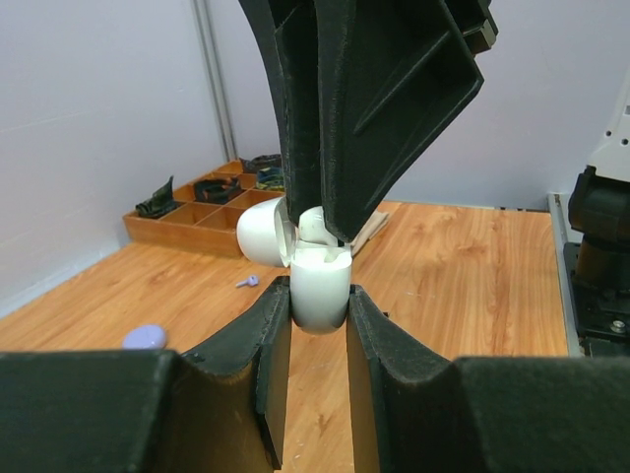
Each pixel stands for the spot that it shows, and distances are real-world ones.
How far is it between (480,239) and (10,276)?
0.727 m

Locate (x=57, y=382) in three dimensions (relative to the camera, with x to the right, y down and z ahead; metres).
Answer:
(-0.022, 0.012, 0.032)

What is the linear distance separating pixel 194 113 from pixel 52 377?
3.066 ft

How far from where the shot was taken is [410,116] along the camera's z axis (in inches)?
5.54

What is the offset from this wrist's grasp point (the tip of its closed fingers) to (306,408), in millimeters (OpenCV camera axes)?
(-13, 140, 212)

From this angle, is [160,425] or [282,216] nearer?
[160,425]

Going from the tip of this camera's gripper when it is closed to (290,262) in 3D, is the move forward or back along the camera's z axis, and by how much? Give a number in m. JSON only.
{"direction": "back", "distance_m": 0.026}

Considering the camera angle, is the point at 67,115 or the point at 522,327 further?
the point at 67,115

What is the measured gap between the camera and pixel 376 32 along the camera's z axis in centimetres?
12.6

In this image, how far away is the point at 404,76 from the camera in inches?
5.17

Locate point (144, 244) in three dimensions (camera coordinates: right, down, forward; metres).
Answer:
(-0.328, 0.009, 0.710)

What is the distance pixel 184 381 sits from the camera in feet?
0.131

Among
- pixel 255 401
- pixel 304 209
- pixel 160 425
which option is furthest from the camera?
pixel 304 209

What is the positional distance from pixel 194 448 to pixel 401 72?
128 mm

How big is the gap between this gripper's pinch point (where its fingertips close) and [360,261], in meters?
0.440

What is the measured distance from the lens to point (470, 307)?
465 millimetres

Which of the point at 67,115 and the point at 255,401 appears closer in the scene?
the point at 255,401

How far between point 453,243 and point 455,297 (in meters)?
0.140

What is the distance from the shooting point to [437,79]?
5.64 inches

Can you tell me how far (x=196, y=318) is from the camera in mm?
501

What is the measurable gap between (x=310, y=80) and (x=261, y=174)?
2.197 ft

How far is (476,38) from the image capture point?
14.0 cm

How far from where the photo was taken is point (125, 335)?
1.587ft

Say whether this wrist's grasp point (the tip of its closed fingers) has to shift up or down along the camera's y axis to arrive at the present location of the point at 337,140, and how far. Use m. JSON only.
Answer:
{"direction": "up", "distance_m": 0.051}

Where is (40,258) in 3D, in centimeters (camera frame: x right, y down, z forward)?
(-45.2, 3.0, 61.3)

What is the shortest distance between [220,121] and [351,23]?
903 mm

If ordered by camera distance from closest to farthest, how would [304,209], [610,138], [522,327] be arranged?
[304,209], [610,138], [522,327]
